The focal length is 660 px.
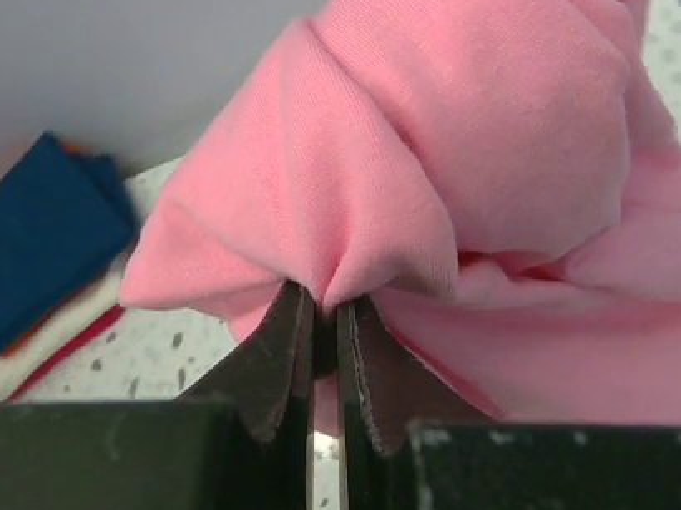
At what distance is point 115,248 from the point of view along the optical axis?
0.760 metres

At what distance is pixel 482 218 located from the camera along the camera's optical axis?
0.123 m

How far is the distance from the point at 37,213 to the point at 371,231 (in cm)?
78.4

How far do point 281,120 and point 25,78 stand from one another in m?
0.720

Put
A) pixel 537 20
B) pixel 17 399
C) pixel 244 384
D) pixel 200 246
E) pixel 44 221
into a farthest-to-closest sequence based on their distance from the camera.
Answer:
pixel 17 399 > pixel 44 221 > pixel 200 246 > pixel 537 20 > pixel 244 384

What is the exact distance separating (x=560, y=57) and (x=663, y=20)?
0.552 metres

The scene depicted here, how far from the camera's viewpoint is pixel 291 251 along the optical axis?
0.119 metres

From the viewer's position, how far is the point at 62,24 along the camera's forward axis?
64.4cm

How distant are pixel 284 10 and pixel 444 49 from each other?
0.590 meters

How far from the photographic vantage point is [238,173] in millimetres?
121

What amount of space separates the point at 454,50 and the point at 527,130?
19mm

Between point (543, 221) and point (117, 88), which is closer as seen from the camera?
point (543, 221)

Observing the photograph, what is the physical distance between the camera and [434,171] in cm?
11.6

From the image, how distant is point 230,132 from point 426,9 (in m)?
0.042

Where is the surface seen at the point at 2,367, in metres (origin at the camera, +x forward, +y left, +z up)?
(0.820, 0.424, -0.141)

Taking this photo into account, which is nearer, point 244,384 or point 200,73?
point 244,384

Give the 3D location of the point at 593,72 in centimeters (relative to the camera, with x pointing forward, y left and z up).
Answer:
(11.1, -4.4, 3.2)

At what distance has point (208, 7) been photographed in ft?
2.102

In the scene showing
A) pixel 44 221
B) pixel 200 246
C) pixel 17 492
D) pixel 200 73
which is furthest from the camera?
pixel 44 221

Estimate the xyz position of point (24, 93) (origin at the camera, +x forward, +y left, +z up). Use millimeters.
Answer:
(744, 370, 188)

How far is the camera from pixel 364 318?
0.374 feet

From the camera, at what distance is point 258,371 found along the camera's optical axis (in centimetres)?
8.9

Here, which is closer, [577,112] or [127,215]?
[577,112]
